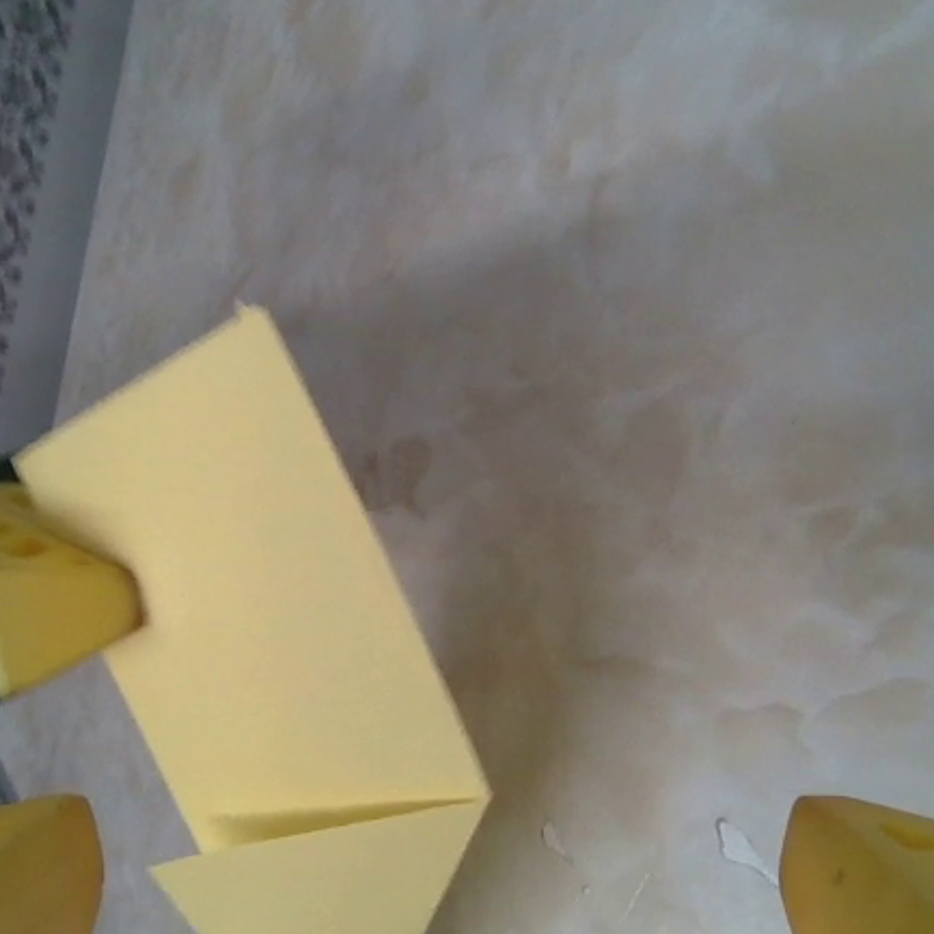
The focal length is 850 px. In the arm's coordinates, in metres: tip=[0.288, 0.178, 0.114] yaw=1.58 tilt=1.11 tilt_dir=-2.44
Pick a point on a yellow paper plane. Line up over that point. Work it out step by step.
Yellow paper plane: at (277, 678)
Where the gripper would land: (872, 818)
Offset right in the image: about -0.092 m
Offset up in the image: about 0.030 m
Image right, in the arm's axes = (cos(yaw), sin(yaw)) = (cos(1.58), sin(1.58)) = (-0.009, 1.000)
Image up, in the arm's axes = (-sin(yaw), cos(yaw)) = (-1.000, -0.009)
Move = offset right * image right + offset up * image up = -0.092 * (-0.009, 1.000) + 0.030 * (-1.000, -0.009) = (-0.029, -0.092) m
New position = tip + move = (0.288, 0.178) + (-0.029, -0.092) = (0.259, 0.086) m
Length of the move = sqrt((-0.029)^2 + (-0.092)^2) = 0.096 m
Lined up already (within 0.02 m)? 0.096 >= 0.02, so no
